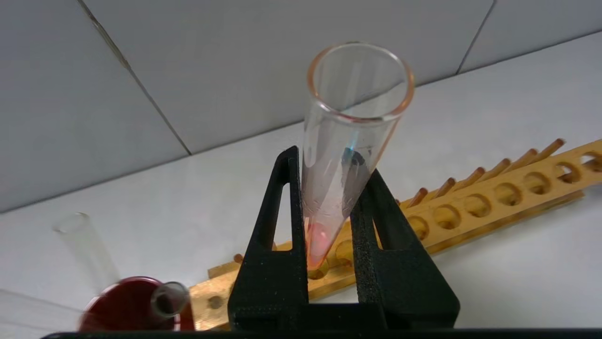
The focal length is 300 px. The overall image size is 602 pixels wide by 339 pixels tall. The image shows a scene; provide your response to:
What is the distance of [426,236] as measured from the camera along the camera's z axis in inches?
9.82

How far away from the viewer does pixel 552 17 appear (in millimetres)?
404

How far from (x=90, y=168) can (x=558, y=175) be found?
19.73 inches

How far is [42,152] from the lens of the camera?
32.4cm

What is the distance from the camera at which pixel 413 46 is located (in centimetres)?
37.0

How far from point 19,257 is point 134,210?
13.8 centimetres

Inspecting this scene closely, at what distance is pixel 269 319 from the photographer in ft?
0.222

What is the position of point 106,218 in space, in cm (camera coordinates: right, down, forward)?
(-23.4, 6.2, 36.9)

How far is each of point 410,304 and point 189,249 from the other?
31.9 centimetres

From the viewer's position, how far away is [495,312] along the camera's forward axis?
0.970ft

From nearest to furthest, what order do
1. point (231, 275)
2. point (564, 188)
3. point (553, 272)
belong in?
point (231, 275)
point (564, 188)
point (553, 272)

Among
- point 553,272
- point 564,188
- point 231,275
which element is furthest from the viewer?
point 553,272

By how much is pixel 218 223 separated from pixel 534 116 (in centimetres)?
43.2

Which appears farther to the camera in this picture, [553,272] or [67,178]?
[67,178]

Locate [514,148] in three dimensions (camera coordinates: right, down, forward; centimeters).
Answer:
(27.3, -2.4, 37.9)

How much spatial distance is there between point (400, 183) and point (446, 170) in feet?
0.197

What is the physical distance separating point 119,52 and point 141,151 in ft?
0.464

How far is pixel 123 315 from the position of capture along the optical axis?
249mm

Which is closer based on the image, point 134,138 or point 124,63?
point 124,63

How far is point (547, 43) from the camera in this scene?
1.484 feet

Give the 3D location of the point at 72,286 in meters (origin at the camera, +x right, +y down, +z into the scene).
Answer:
(-0.251, 0.133, 0.334)

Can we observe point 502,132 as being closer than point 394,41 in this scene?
No

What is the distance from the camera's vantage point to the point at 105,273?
1.113 feet
